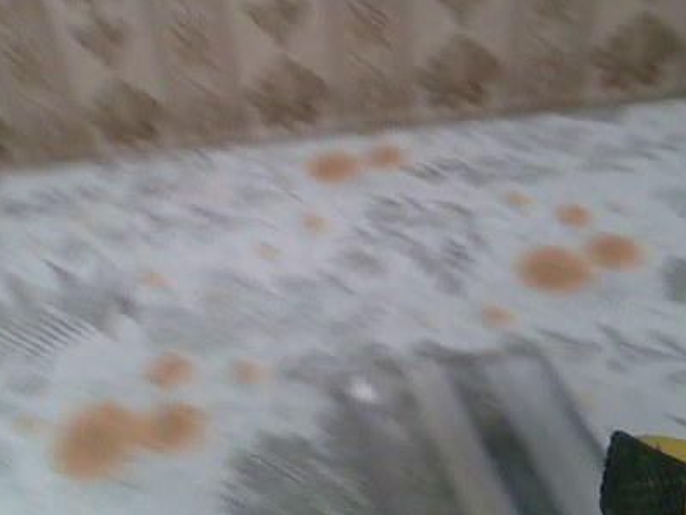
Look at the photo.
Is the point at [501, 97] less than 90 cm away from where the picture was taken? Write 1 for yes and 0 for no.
1
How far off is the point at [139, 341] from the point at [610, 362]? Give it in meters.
around 0.264 m
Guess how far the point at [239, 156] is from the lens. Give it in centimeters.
around 54.1 cm
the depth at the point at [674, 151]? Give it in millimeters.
around 503 mm
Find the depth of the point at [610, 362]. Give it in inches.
around 14.7 in
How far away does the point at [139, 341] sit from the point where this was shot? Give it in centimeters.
around 40.3 cm
